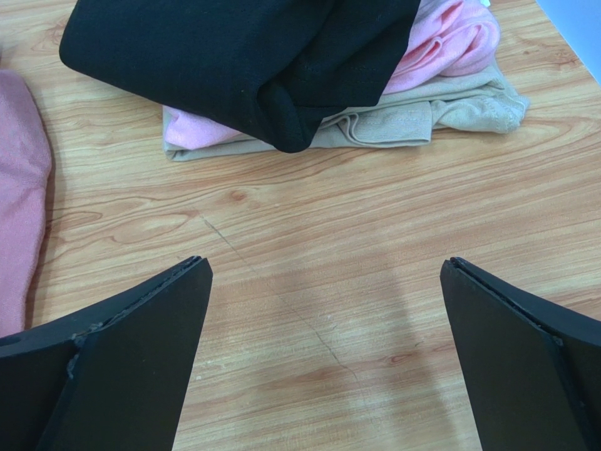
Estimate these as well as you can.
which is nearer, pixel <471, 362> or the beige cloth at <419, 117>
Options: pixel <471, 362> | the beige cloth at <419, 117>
pixel <471, 362>
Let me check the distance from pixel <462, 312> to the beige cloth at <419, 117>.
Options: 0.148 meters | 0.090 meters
0.148 meters
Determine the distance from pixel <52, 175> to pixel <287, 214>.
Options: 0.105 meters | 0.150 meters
0.150 meters
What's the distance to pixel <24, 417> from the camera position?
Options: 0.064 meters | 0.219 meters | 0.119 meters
0.064 meters
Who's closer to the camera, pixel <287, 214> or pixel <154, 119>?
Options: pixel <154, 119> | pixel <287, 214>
pixel <287, 214>
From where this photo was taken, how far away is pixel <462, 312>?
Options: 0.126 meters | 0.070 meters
0.126 meters
